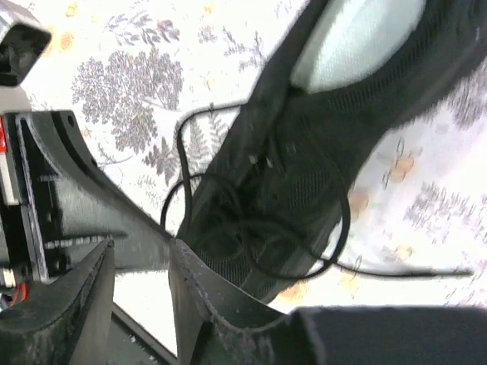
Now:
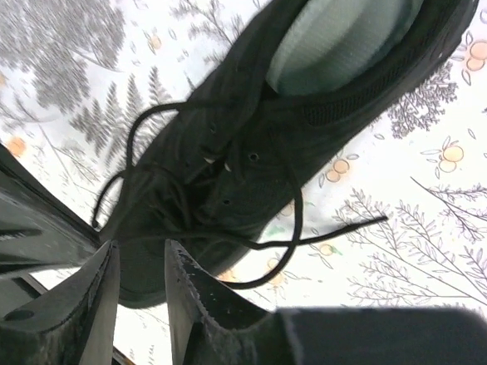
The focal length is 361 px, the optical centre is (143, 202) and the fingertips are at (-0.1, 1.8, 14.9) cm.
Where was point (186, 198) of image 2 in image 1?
[239, 201]
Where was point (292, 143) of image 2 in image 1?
[325, 132]
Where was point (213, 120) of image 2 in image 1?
[250, 123]
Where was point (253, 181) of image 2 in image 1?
[296, 174]
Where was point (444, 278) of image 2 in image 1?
out of view
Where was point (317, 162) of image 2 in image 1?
[358, 150]
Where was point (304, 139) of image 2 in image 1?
[336, 126]
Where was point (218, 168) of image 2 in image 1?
[262, 166]
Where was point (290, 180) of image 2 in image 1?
[332, 168]
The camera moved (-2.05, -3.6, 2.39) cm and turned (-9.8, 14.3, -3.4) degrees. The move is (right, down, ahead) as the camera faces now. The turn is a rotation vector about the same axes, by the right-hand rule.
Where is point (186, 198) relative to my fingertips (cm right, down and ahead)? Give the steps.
Match in image 1: (239, 201)
Lens distortion: small
Without the rotation = (239, 201) rotated by (9.8, -14.3, 3.4) degrees = (149, 142)
Parallax in y = 142 - 198 = -56 px
Pixels from centre = 142 - 202 = -60 px
Depth = (focal length × move down - pixels from centre × move ahead) / parallax = (361 × (-3.6) - (-60) × 2.39) / (-56) = (-1299.6 - (-143.4)) / (-56) = -1156.2 / (-56) = 20.6 cm
Right of the camera = (x - centre x) × depth / focal length = (186 - 143) × 20.6 / 361 = 2.5 cm
Down from the camera = (y - centre y) × depth / focal length = (198 - 202) × 20.6 / 361 = -0.2 cm
Offset = (right, down, depth) - fingertips = (2.5, -0.2, 20.6) - (-0.1, 1.8, 14.9) = (2.6, -2.0, 5.7) cm
Would the fingertips close on that exact spot? no
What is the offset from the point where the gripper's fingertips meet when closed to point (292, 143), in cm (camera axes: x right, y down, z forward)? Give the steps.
Match in image 1: (325, 132)
Lens distortion: small
Without the rotation = (325, 132) rotated by (9.8, -14.3, 3.4) degrees = (233, 82)
Parallax in y = 82 - 143 = -61 px
Pixels from centre = 82 - 202 = -120 px
Depth = (focal length × move down - pixels from centre × move ahead) / parallax = (361 × (-3.6) - (-120) × 2.39) / (-61) = (-1299.6 - (-286.8)) / (-61) = -1012.8 / (-61) = 16.6 cm
Right of the camera = (x - centre x) × depth / focal length = (292 - 143) × 16.6 / 361 = 6.9 cm
Down from the camera = (y - centre y) × depth / focal length = (143 - 202) × 16.6 / 361 = -2.7 cm
Offset = (right, down, depth) - fingertips = (6.9, -2.7, 16.6) - (-0.1, 1.8, 14.9) = (7.0, -4.5, 1.7) cm
Would the fingertips close on that exact spot? no
